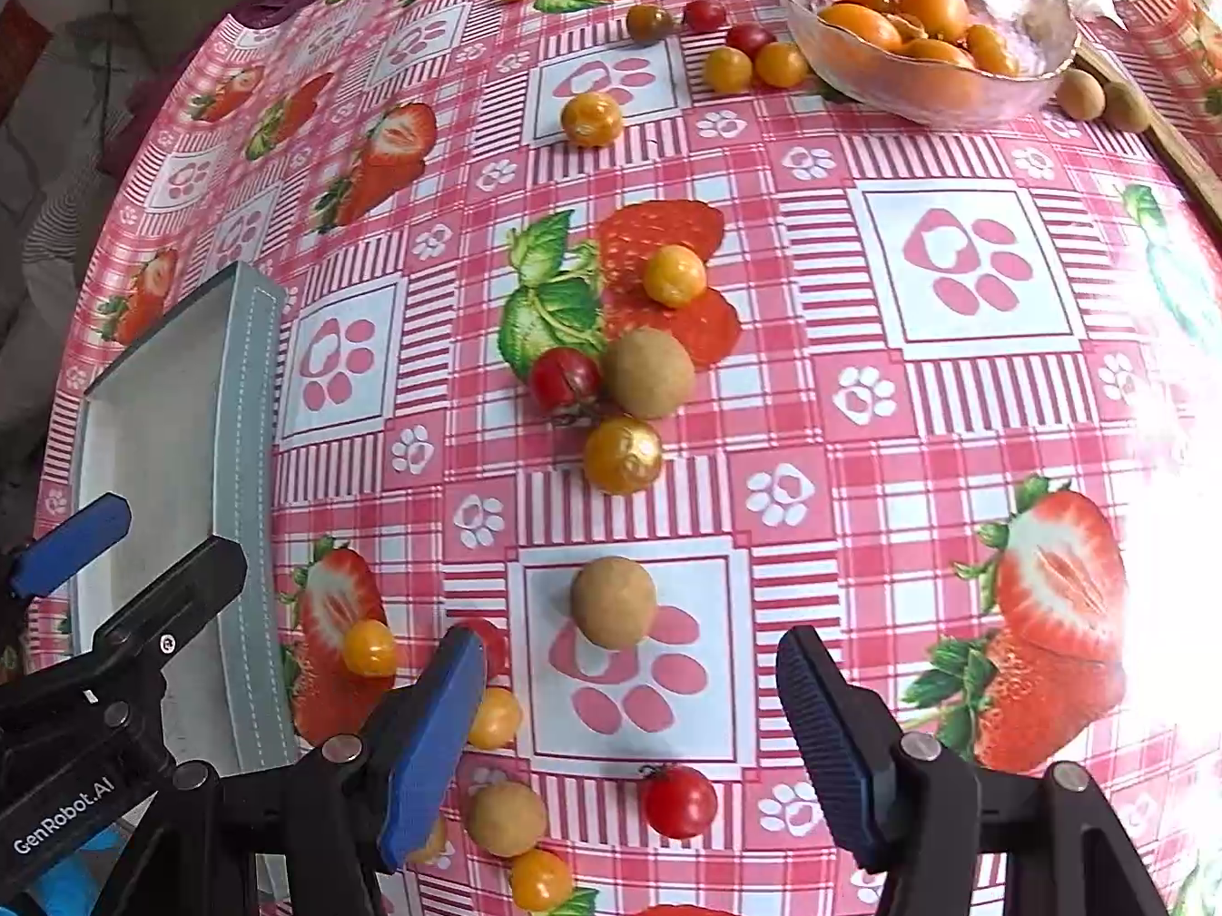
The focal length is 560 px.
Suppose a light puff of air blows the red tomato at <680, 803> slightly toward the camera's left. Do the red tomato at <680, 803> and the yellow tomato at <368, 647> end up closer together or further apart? closer together
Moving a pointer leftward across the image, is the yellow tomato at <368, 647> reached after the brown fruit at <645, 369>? yes
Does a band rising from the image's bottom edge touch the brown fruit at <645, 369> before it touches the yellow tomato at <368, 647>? no
